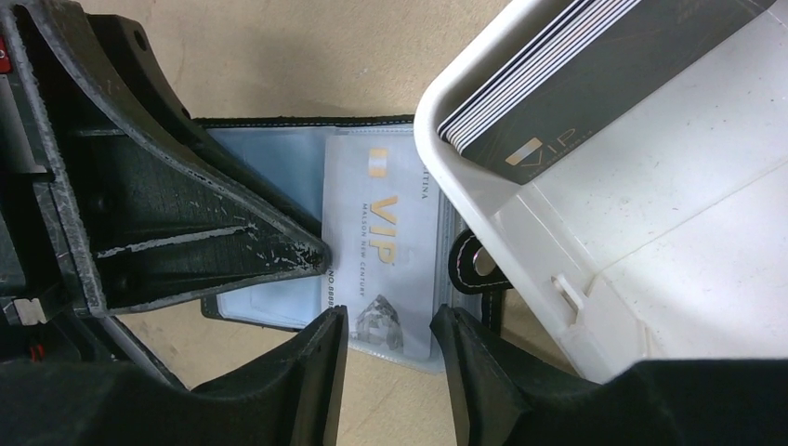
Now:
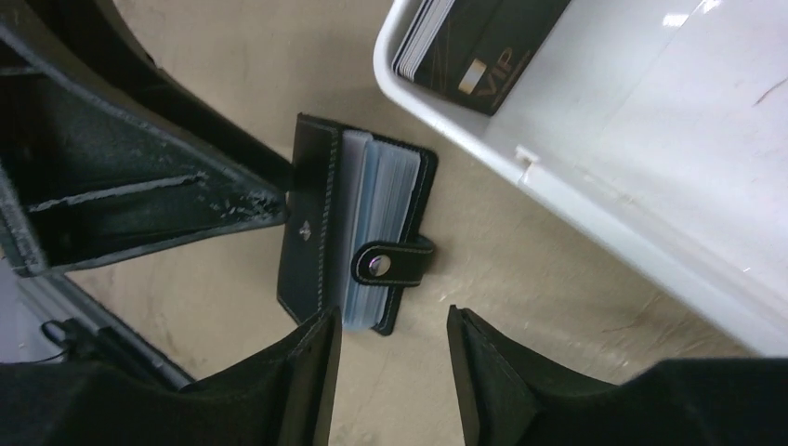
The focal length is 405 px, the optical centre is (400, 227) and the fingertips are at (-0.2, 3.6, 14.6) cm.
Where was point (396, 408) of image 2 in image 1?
[394, 440]
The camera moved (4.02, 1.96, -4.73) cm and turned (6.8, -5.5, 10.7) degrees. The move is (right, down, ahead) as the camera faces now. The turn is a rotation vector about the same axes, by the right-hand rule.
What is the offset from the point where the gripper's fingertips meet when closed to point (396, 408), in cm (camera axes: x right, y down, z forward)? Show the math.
Same point in image 1: (394, 440)
Lens distortion: small
Corrected for the turn = (394, 440) rotated by (-6.8, 5.5, -10.7) degrees = (482, 501)
Shift in y = 501 - 408 = 93 px
Pixels from centre = 501 - 227 = 274 px
Depth = (focal length × move down - pixels from centre × move ahead) / shift = (405 × 1.96 - 274 × (-4.73)) / 93 = (793.8 - (-1296.02)) / 93 = 2089.82 / 93 = 22.5 cm
Right of the camera = (x - centre x) × depth / focal length = (396 - 400) × 22.5 / 405 = -0.2 cm
Down from the camera = (y - centre y) × depth / focal length = (408 - 227) × 22.5 / 405 = 10.1 cm
Offset = (right, down, depth) - fingertips = (-0.2, 10.1, 22.5) - (-0.2, 3.6, 14.6) = (0.0, 6.5, 7.9) cm
Between the fingers? no
